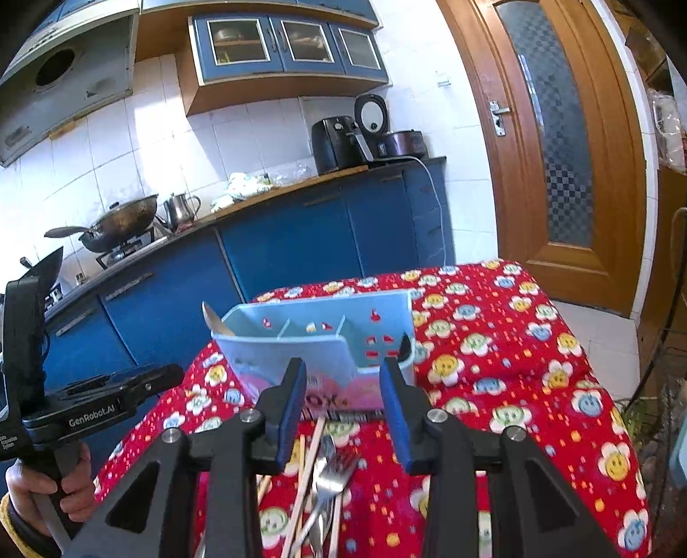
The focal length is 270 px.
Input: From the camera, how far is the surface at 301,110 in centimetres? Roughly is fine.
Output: 130 centimeters
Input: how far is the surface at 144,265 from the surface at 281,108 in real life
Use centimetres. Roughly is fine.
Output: 112 centimeters
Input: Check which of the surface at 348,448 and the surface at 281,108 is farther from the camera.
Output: The surface at 281,108
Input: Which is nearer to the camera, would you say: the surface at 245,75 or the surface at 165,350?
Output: The surface at 165,350
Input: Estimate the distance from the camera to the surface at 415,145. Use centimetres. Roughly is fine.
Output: 127 centimeters
